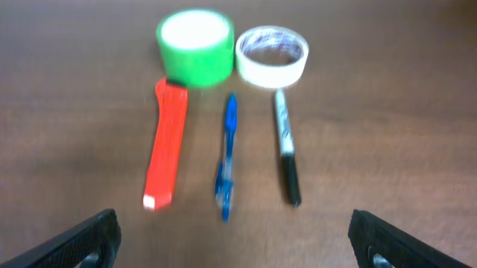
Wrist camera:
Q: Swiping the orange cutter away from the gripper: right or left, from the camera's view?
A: left
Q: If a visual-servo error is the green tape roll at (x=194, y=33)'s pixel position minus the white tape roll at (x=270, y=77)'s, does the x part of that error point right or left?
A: left
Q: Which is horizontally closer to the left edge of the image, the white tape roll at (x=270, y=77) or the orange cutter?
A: the orange cutter
